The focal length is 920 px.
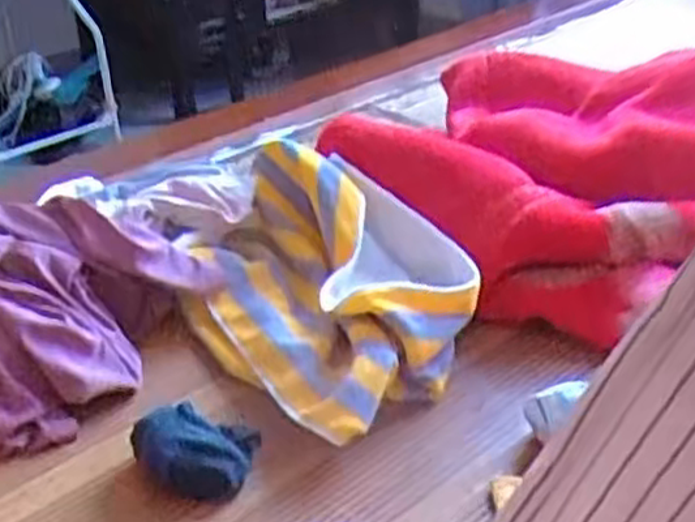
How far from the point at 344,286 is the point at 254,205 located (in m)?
0.165

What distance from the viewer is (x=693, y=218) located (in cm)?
84.3

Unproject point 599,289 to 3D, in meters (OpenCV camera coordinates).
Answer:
(0.221, 0.025, 0.819)

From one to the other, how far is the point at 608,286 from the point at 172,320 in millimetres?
390

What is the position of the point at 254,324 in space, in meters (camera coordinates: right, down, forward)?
(-0.083, 0.057, 0.824)

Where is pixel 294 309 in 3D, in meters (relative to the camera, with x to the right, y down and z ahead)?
(-0.049, 0.045, 0.844)

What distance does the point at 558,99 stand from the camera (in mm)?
1032

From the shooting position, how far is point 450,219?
2.715 ft

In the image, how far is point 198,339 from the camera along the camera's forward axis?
83.5 cm

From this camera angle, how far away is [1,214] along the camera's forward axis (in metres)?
0.860

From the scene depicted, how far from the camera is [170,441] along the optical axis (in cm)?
66.1

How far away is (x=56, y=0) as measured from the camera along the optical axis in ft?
8.781

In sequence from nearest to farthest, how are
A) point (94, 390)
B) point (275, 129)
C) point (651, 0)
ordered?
point (94, 390), point (275, 129), point (651, 0)

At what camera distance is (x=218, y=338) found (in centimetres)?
82.7

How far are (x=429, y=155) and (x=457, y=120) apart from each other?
0.770 feet

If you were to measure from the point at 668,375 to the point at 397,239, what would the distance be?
0.600 metres

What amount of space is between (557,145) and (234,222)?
0.336 m

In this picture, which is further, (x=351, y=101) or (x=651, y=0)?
(x=651, y=0)

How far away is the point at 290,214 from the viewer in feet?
3.179

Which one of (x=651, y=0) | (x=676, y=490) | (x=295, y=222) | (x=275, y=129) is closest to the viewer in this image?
(x=676, y=490)

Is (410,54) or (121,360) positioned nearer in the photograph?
(121,360)

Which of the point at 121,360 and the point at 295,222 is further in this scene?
the point at 295,222

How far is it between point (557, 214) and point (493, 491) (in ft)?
0.918
